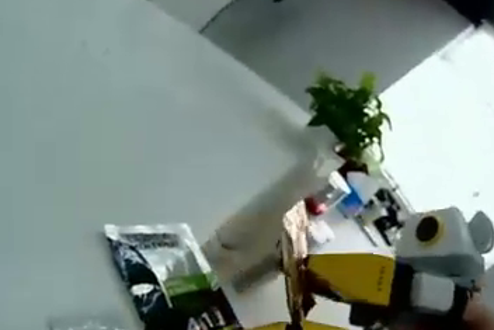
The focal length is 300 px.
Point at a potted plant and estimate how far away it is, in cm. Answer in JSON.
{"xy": [351, 114], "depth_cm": 106.3}
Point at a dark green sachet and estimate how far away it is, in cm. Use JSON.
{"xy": [174, 297], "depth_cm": 25.8}
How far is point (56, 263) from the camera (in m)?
0.181
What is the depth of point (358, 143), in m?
1.095
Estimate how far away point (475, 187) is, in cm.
207.1
